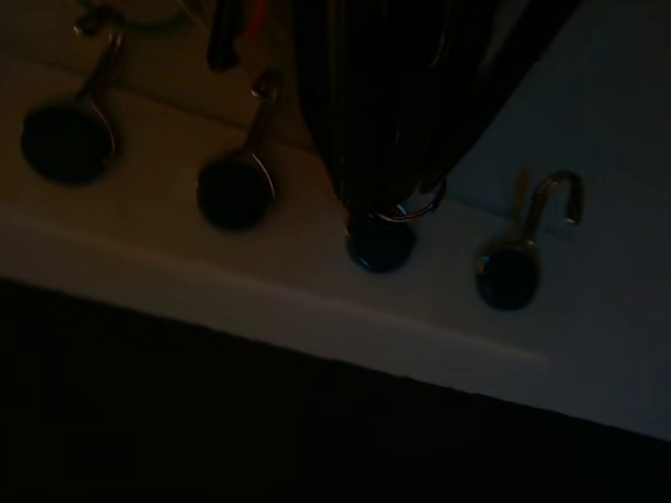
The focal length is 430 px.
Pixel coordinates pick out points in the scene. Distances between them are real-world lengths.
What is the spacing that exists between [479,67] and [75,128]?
0.12m

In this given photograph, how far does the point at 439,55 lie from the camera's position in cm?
6.7

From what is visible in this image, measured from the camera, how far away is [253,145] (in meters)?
0.13

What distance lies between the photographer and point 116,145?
13.0 centimetres

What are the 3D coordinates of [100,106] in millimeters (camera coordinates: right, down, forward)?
(-70, -43, 127)

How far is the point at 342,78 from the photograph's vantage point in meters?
0.07

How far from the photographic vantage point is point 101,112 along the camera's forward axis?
0.13m

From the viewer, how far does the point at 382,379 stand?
6.74 inches

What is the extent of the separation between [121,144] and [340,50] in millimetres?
91

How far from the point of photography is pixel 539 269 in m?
0.17

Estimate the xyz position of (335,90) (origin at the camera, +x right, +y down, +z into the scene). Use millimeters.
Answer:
(0, -27, 73)

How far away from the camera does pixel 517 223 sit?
16.3cm

